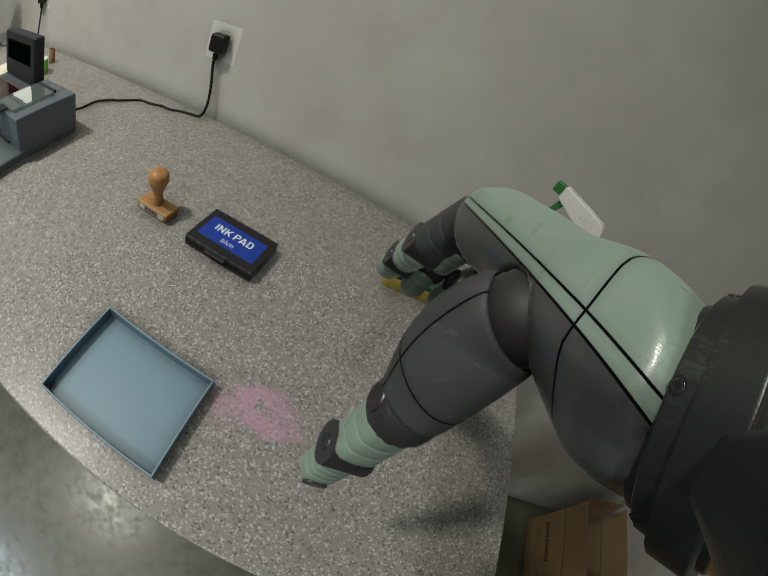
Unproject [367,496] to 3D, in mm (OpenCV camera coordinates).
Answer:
(-17, 219, 336)

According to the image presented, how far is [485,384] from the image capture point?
0.09m

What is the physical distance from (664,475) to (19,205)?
0.67 metres

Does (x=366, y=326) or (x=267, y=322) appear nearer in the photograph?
(x=267, y=322)

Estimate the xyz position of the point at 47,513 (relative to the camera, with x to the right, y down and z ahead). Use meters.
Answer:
(-1.048, 0.702, 0.610)

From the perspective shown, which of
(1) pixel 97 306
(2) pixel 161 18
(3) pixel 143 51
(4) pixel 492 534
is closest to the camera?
(1) pixel 97 306

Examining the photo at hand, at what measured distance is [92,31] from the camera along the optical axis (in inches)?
21.67

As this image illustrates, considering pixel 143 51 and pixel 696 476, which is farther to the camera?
pixel 143 51

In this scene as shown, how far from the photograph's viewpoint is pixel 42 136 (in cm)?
38.0

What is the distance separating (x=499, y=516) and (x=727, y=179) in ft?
2.25

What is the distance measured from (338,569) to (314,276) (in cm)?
37.3

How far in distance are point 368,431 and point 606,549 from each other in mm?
1747

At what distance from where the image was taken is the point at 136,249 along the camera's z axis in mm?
395

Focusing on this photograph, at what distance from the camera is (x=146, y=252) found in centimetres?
40.0

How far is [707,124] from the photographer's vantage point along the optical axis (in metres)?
0.39

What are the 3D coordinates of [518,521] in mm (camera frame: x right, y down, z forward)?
(607, 1054, 1318)

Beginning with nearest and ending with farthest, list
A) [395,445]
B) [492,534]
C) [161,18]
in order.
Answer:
[395,445] < [492,534] < [161,18]

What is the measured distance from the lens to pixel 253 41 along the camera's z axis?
0.53 meters

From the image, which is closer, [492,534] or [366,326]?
[492,534]

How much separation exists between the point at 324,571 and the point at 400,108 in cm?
64.9

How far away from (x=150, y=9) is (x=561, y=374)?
94.4 centimetres

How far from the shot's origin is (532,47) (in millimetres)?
434

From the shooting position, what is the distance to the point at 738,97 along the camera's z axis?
33.3cm
